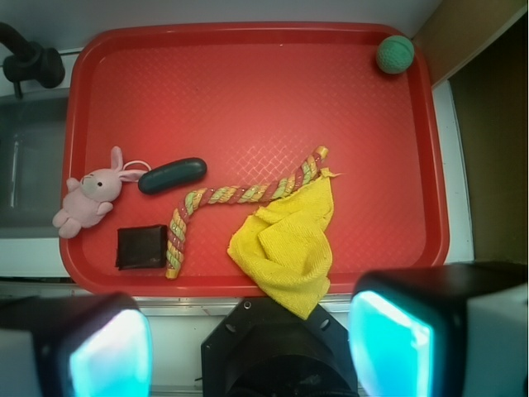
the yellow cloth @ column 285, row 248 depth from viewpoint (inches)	10.2
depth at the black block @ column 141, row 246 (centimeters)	26.1
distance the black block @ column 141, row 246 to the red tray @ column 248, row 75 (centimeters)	21.3
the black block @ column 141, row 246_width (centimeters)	4.8
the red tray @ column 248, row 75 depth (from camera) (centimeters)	29.8
